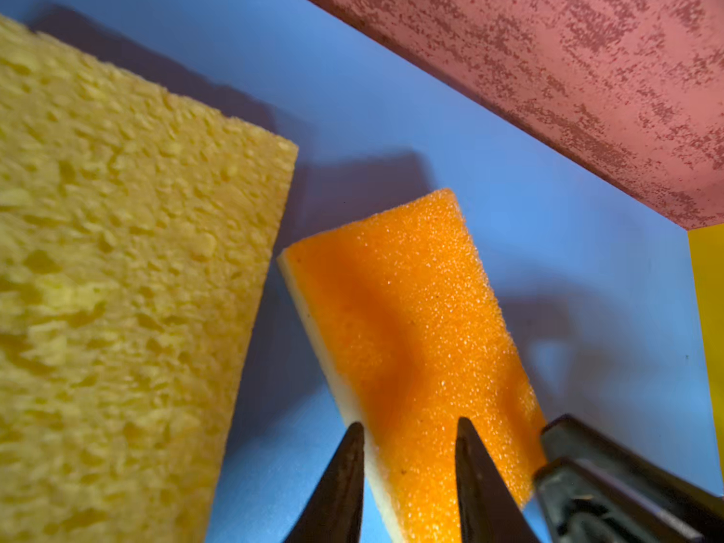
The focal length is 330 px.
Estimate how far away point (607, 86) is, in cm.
23.1
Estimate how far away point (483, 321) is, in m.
0.126
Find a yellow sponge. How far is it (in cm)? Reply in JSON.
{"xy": [120, 194], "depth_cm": 8.0}
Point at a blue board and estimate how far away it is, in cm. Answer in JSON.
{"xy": [585, 258], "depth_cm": 20.8}
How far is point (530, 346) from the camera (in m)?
0.167
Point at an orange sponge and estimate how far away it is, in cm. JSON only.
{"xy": [396, 303], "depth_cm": 10.9}
